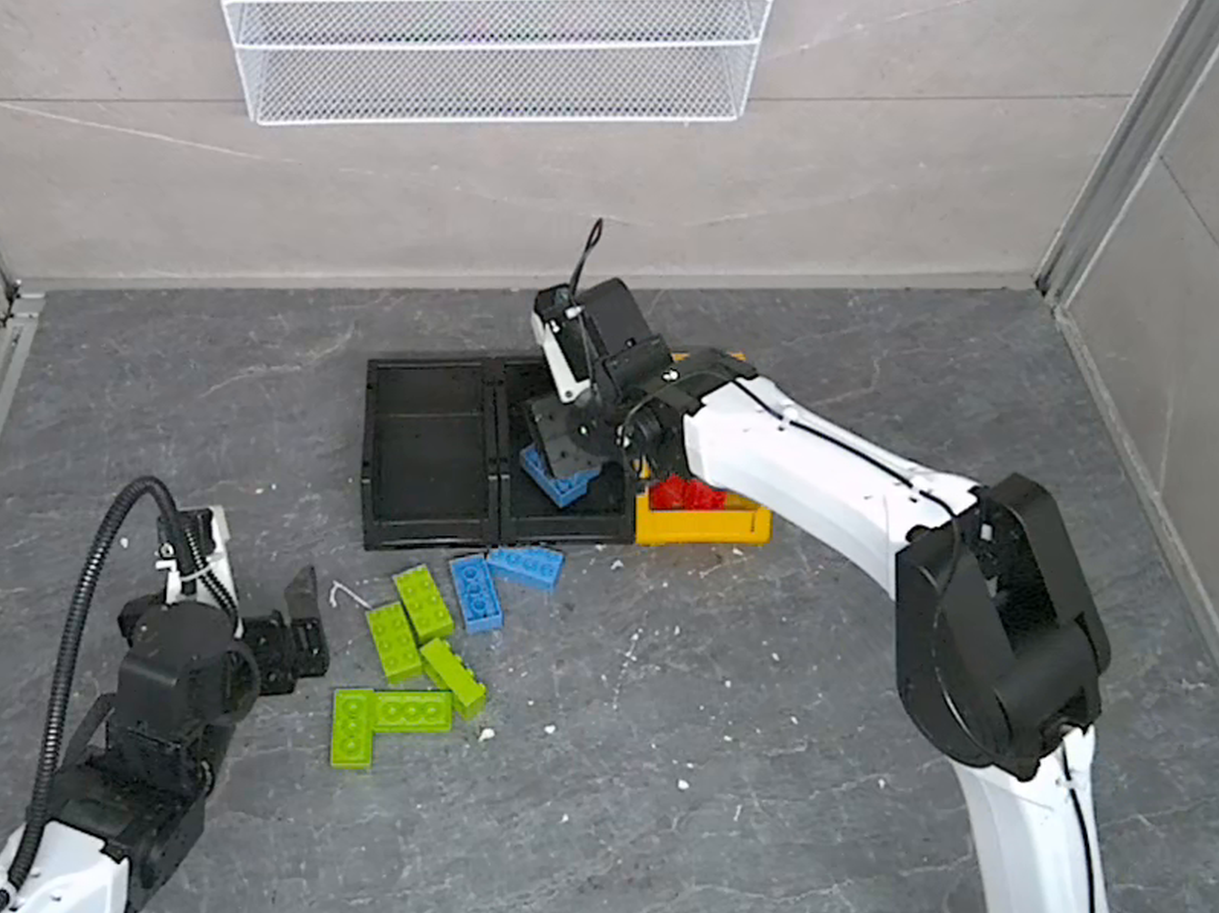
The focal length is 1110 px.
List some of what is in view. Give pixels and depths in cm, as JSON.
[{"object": "green lego brick", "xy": [352, 712], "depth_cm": 91.4}, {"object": "green lego brick", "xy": [400, 657], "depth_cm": 93.4}, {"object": "green lego brick lower horizontal", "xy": [390, 712], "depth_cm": 91.6}, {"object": "green lego brick", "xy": [425, 608], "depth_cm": 96.1}, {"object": "white wire basket", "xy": [570, 37], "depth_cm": 95.8}]
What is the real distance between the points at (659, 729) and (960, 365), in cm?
53.4
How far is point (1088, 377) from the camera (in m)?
1.222
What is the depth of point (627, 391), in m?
0.740
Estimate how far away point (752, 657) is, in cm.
95.5
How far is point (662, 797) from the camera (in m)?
0.878
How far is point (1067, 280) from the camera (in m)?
1.251
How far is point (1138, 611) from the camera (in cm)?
98.4
